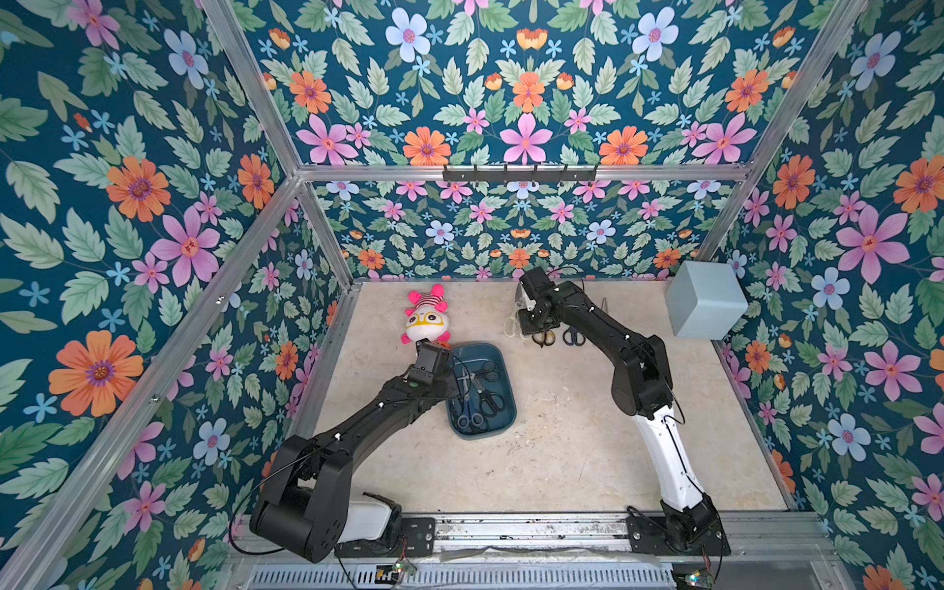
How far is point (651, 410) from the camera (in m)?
0.649
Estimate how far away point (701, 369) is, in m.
1.011
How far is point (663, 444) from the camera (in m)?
0.640
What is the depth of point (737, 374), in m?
1.036
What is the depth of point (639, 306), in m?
1.166
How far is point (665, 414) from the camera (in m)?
0.644
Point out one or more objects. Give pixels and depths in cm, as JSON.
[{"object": "grey cube box", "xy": [704, 300], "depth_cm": 96.7}]
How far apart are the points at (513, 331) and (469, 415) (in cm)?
25.8
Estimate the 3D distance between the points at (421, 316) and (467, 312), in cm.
16.6
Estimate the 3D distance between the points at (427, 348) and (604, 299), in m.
0.679
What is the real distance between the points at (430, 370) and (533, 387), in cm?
37.9
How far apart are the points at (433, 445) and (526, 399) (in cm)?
26.2
